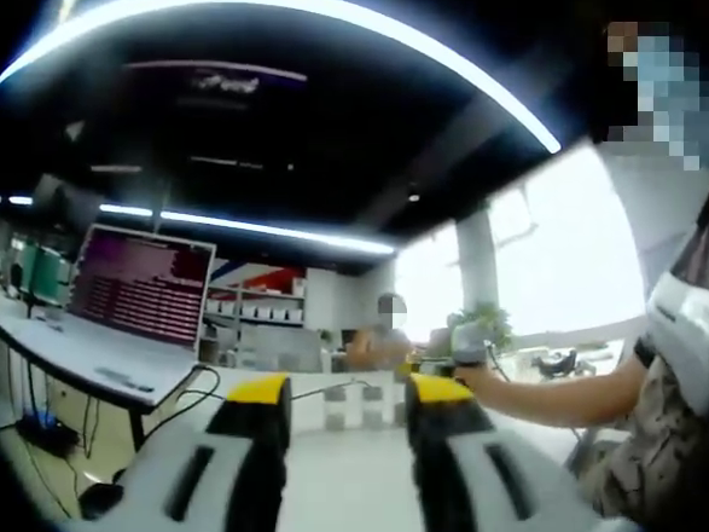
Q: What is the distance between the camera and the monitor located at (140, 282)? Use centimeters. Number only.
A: 37.2
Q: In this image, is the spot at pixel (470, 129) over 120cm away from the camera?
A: Yes
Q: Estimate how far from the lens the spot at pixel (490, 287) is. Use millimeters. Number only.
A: 2865
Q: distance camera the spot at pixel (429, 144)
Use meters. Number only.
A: 2.606
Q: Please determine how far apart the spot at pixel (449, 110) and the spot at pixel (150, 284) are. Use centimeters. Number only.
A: 272.2
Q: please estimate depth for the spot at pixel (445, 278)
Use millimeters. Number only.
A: 3712
